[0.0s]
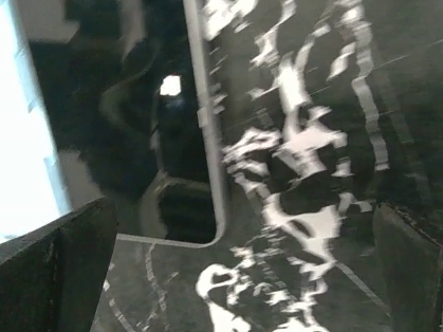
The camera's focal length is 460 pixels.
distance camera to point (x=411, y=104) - 0.136 m.
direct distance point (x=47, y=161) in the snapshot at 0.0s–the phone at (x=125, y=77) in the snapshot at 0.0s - 0.057 m.
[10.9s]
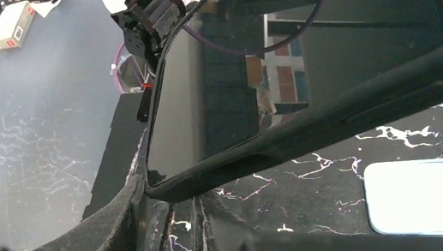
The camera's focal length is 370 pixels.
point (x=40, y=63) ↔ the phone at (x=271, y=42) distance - 0.701 m.
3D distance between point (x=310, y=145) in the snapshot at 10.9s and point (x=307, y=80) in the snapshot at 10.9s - 0.014 m.
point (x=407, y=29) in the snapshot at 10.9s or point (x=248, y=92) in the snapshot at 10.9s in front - Point (x=407, y=29) in the snapshot at 10.9s.
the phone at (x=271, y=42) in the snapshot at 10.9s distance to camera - 0.097 m.
